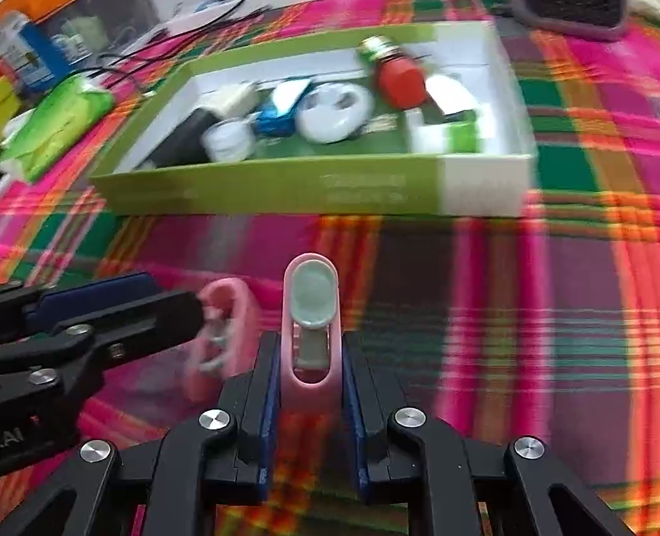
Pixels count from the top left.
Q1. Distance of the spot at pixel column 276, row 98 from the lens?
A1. I'd say 23.5 cm.

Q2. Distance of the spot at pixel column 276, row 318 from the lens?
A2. I'd say 16.1 cm.

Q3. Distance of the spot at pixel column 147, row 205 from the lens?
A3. I'd say 21.1 cm.

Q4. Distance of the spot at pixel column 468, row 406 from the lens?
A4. I'd say 12.3 cm.

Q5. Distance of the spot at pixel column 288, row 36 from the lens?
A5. I'd say 33.2 cm.

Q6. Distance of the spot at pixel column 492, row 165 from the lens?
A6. I'd say 14.1 cm.

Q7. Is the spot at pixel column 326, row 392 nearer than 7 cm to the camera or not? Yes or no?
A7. No

